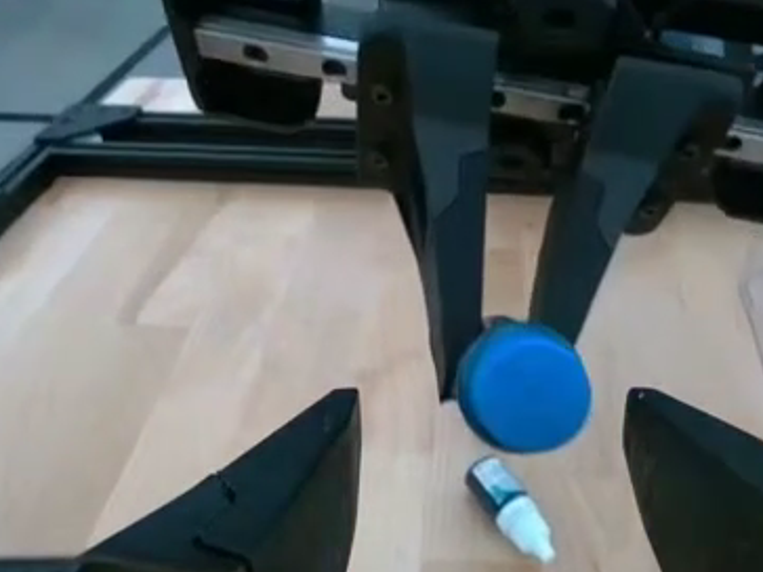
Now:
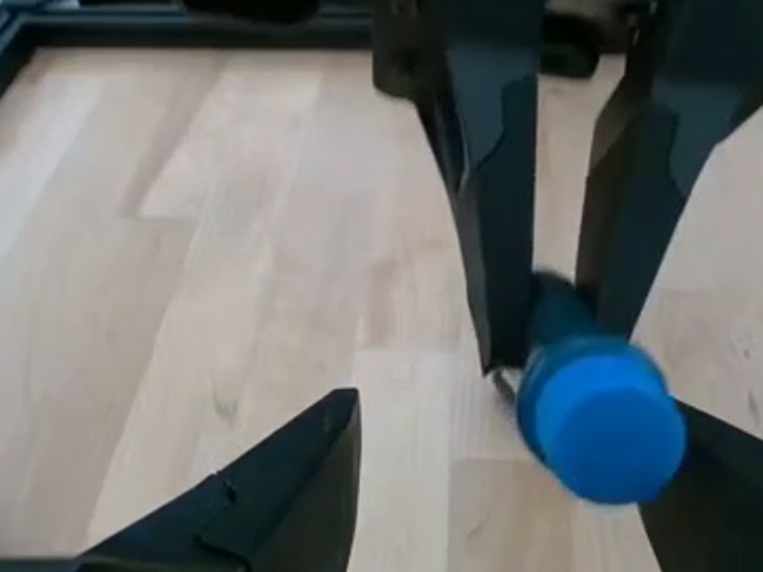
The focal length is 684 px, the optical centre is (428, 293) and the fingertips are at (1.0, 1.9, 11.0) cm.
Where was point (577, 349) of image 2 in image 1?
[500, 331]
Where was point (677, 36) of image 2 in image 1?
[599, 119]
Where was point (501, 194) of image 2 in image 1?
[455, 240]
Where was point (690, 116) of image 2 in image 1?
[613, 182]
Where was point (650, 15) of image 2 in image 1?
[584, 116]
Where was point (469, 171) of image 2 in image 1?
[431, 226]
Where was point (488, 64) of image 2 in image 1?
[448, 137]
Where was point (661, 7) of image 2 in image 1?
[592, 107]
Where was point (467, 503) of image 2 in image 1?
out of view
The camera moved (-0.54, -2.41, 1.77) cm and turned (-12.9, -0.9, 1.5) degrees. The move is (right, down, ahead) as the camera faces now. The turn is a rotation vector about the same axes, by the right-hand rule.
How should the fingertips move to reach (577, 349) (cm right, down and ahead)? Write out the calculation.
Same point in image 1: (500, 331)
Lens distortion: small
Corrected for the turn = (500, 331) rotated by (12.9, 0.9, -1.5) degrees = (511, 174)
Disparity in y = 174 - 349 = -175 px
Pixels from centre = 174 - 293 = -119 px
Depth = (focal length · move down - pixels from centre · move ahead) / disparity = (684 · (-2.41) - (-119) · 1.77) / (-175) = (-1648.44 - (-210.63)) / (-175) = -1437.81 / (-175) = 8.2 cm
Right of the camera = (x - centre x) · depth / focal length = (577 - 428) · 8.2 / 684 = 1.8 cm
Down from the camera = (y - centre y) · depth / focal length = (349 - 293) · 8.2 / 684 = 0.7 cm
From the fingertips = (right, down, depth) - fingertips = (1.8, 0.7, 8.2) - (1.0, 1.9, 11.0) = (0.8, -1.2, -2.8) cm
Would the fingertips close on that exact spot? no
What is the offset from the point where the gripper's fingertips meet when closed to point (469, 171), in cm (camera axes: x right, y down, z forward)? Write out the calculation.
Same point in image 1: (431, 226)
Lens distortion: small
Corrected for the turn = (431, 226) rotated by (12.9, 0.9, -1.5) degrees = (438, 64)
Disparity in y = 64 - 171 = -107 px
Pixels from centre = 64 - 293 = -229 px
Depth = (focal length · move down - pixels from centre · move ahead) / disparity = (684 · (-2.41) - (-229) · 1.77) / (-107) = (-1648.44 - (-405.33)) / (-107) = -1243.11 / (-107) = 11.6 cm
Right of the camera = (x - centre x) · depth / focal length = (469 - 428) · 11.6 / 684 = 0.7 cm
Down from the camera = (y - centre y) · depth / focal length = (171 - 293) · 11.6 / 684 = -2.1 cm
From the fingertips = (right, down, depth) - fingertips = (0.7, -2.1, 11.6) - (1.0, 1.9, 11.0) = (-0.3, -4.0, 0.6) cm
Would the fingertips close on that exact spot? no
